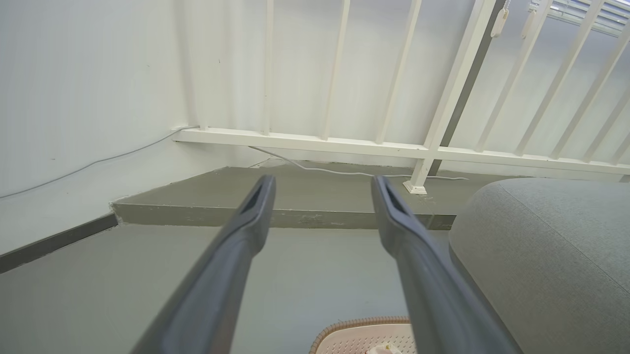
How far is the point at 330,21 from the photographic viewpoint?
83.2 centimetres

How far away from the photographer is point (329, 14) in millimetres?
819

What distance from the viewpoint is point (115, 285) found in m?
0.550

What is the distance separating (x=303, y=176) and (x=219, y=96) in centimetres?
40.9

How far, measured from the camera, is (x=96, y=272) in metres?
0.570

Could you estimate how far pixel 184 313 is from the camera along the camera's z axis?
55 mm

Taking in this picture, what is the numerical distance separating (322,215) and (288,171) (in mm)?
264

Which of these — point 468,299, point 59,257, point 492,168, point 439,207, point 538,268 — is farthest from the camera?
point 492,168

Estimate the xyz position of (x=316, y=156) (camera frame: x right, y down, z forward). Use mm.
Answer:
(9, -59, 1061)

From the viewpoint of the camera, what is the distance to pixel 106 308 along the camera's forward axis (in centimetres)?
50.5

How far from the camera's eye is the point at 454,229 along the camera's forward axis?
2.137ft

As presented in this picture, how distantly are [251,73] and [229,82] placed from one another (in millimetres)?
92

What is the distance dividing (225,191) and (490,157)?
0.962 meters

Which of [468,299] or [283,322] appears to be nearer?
[468,299]

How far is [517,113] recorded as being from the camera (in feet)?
2.965

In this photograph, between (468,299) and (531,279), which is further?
(531,279)

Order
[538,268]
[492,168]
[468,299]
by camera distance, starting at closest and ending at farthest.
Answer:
[468,299], [538,268], [492,168]

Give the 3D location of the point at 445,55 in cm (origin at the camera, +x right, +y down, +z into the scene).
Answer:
(50.3, -43.8, 91.3)

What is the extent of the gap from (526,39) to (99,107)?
1222 mm

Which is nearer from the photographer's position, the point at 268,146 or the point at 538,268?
the point at 538,268

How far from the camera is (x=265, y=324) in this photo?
529mm

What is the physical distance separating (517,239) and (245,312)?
0.600 m

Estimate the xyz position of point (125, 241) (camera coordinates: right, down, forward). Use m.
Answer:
(-0.533, 0.205, 0.661)
